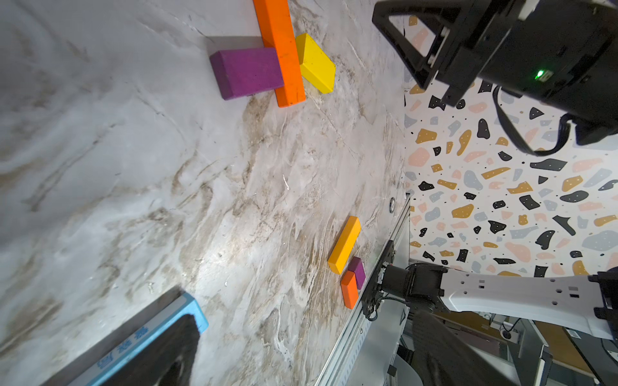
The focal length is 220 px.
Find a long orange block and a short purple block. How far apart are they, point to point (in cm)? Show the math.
Long orange block: at (348, 282), depth ≈ 37.1 cm
Short purple block: at (248, 70), depth ≈ 16.8 cm
Gap in the image plane ≈ 25.5 cm
Depth gap = 37.1 − 16.8 = 20.3 cm
Total distance = √(gap in the image plane² + depth gap²) = √(25.5² + 20.3²) = 32.6 cm
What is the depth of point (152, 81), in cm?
13.2
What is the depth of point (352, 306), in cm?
39.3
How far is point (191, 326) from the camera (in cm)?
9.1
